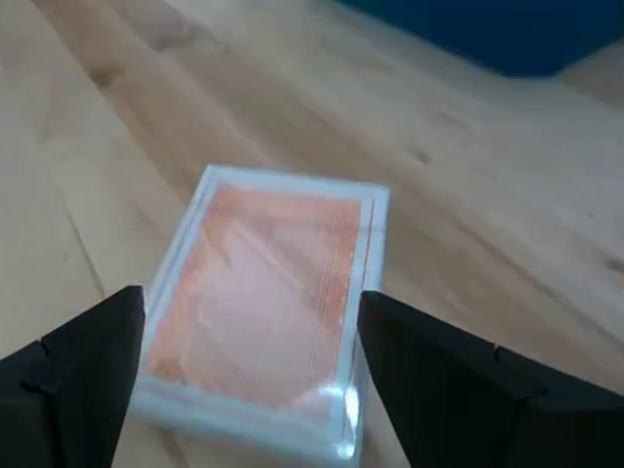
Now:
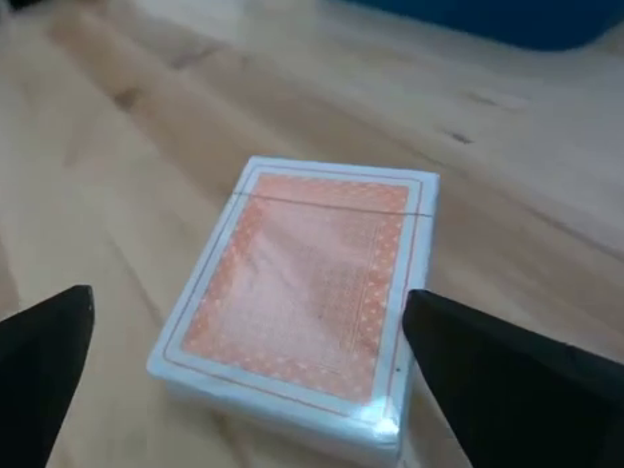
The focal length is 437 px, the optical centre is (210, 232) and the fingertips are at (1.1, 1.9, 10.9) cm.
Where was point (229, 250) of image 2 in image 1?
[190, 259]
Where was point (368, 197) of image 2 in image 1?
[325, 209]
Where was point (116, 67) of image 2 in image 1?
[97, 40]
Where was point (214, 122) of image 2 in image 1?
[190, 113]
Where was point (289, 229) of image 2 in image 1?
[249, 238]
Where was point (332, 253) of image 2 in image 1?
[290, 267]
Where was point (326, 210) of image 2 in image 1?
[286, 222]
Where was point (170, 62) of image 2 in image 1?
[152, 42]
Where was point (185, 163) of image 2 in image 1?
[156, 154]
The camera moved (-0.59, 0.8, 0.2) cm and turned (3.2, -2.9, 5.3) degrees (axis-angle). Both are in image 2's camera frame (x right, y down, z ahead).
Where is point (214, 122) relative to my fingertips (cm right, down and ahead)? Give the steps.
Same point in image 1: (190, 113)
Lens distortion: small
Corrected for the turn = (190, 113) rotated by (-3.2, 2.9, -5.3) degrees = (203, 140)
Parallax in y = 140 − 122 = 18 px
Pixels from centre = 140 − 232 = -92 px
Depth = (focal length × move down − pixels from centre × move ahead) / parallax = (437 × 0.8 − (-92) × 0.2) / 18 = (349.6 − (-18.4)) / 18 = 368 / 18 = 20.4 cm
Right of the camera = (x − centre x) × depth / focal length = (214 − 210) × 20.4 / 437 = 0.2 cm
Down from the camera = (y − centre y) × depth / focal length = (122 − 232) × 20.4 / 437 = -5.1 cm
From the fingertips = (right, down, depth) − fingertips = (0.2, -5.1, 20.4) − (1.1, 1.9, 10.9) = (-0.9, -7.0, 9.5) cm
Would closing now pinch that exact spot? no
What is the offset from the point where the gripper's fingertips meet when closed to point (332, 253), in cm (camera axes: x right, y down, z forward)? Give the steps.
Same point in image 1: (290, 267)
Lens distortion: small
Corrected for the turn = (290, 267) rotated by (-3.2, 2.9, -5.3) degrees = (318, 283)
Parallax in y = 283 − 253 = 30 px
Pixels from centre = 283 − 232 = 51 px
Depth = (focal length × move down − pixels from centre × move ahead) / parallax = (437 × 0.8 − 51 × 0.2) / 30 = (349.6 − 10.2) / 30 = 339.4 / 30 = 11.3 cm
Right of the camera = (x − centre x) × depth / focal length = (332 − 210) × 11.3 / 437 = 3.2 cm
Down from the camera = (y − centre y) × depth / focal length = (253 − 232) × 11.3 / 437 = 0.5 cm
From the fingertips = (right, down, depth) − fingertips = (3.2, 0.5, 11.3) − (1.1, 1.9, 10.9) = (2.1, -1.4, 0.4) cm
Would closing now pinch that exact spot? maybe
